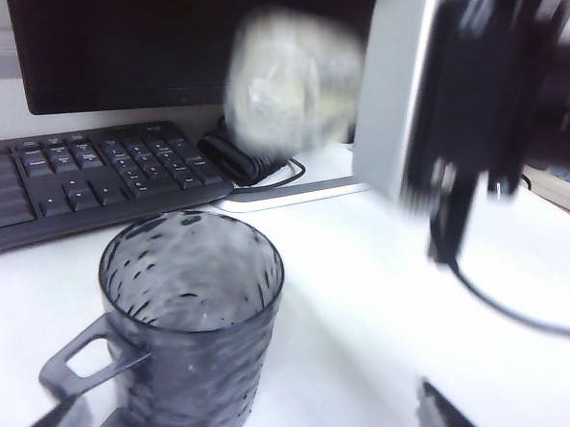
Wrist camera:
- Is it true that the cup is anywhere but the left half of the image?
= no
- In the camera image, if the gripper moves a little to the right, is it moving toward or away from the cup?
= away from
